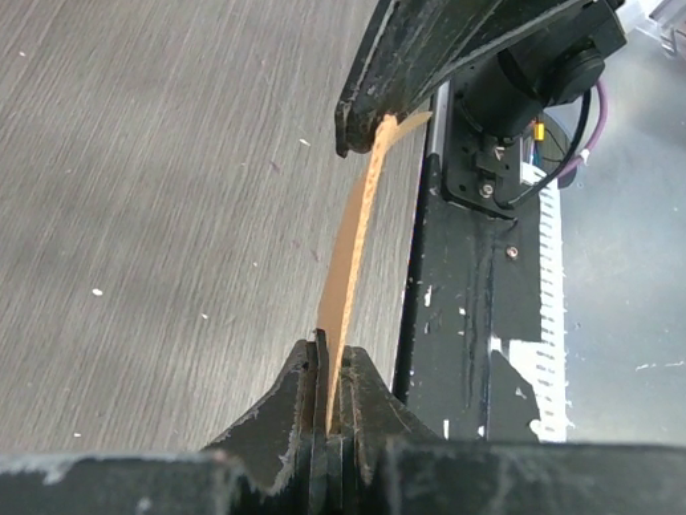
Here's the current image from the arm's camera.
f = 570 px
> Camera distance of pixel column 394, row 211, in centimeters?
I'd estimate 43.6 centimeters.
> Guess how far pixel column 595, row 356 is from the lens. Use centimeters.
44.7 centimeters.
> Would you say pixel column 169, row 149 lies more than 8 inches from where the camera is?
Yes
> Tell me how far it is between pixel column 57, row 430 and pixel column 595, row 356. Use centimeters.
I get 38.0 centimeters.
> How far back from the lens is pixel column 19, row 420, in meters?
Around 0.285 meters.
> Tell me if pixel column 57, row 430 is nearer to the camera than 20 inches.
Yes
